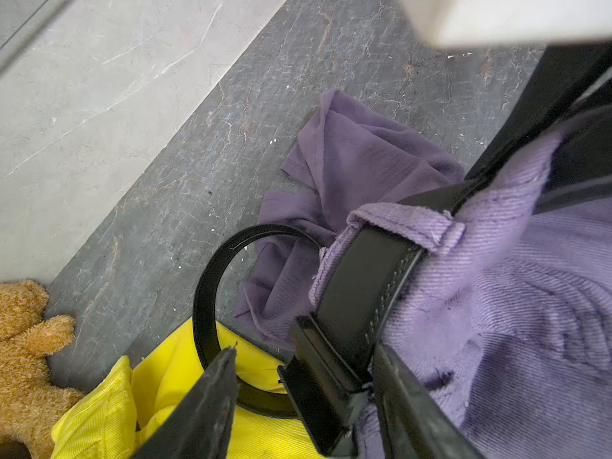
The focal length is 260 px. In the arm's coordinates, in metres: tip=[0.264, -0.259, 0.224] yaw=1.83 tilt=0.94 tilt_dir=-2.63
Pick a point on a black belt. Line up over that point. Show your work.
Black belt: pixel (363, 290)
Where the gripper would land: (308, 363)
Gap right in the image ≈ 0.024 m
Gap up in the image ≈ 0.024 m
Image right, in the arm's axes = (cos(yaw), sin(yaw)) = (cos(1.83), sin(1.83)) = (-0.256, 0.967)
Image up, in the arm's axes = (-sin(yaw), cos(yaw)) = (-0.967, -0.256)
Move = gap right × image right + gap up × image up = 0.024 × (-0.256, 0.967) + 0.024 × (-0.967, -0.256) = (-0.029, 0.017) m
New position = tip + move = (0.264, -0.259) + (-0.029, 0.017) = (0.235, -0.242) m
Length of the move = √((-0.029)² + 0.017²) = 0.034 m
Already lined up (within 0.02 m)? 0.034 ≥ 0.02, so no
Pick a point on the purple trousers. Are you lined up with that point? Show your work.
Purple trousers: pixel (533, 318)
Where the gripper would land: (308, 363)
Gap right in the image ≈ 0.088 m
Gap up in the image ≈ 0.015 m
Image right, in the arm's axes = (cos(yaw), sin(yaw)) = (cos(1.83), sin(1.83)) = (-0.256, 0.967)
Image up, in the arm's axes = (-sin(yaw), cos(yaw)) = (-0.967, -0.256)
Move = gap right × image right + gap up × image up = 0.088 × (-0.256, 0.967) + 0.015 × (-0.967, -0.256) = (-0.037, 0.081) m
New position = tip + move = (0.264, -0.259) + (-0.037, 0.081) = (0.227, -0.178) m
Length of the move = √((-0.037)² + 0.081²) = 0.089 m
Lined up (within 0.02 m)? 0.089 ≥ 0.02, so no
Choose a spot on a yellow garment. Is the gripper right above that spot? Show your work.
Yellow garment: pixel (160, 402)
Where the gripper would land: (308, 363)
Gap right in the image ≈ -0.244 m
Gap up in the image ≈ -0.051 m
Image right, in the arm's axes = (cos(yaw), sin(yaw)) = (cos(1.83), sin(1.83)) = (-0.256, 0.967)
Image up, in the arm's axes = (-sin(yaw), cos(yaw)) = (-0.967, -0.256)
Move = gap right × image right + gap up × image up = -0.244 × (-0.256, 0.967) + (-0.051) × (-0.967, -0.256) = (0.112, -0.223) m
New position = tip + move = (0.264, -0.259) + (0.112, -0.223) = (0.376, -0.482) m
Length of the move = √(0.112² + (-0.223)²) = 0.250 m
Lined up (within 0.02 m)? 0.250 ≥ 0.02, so no
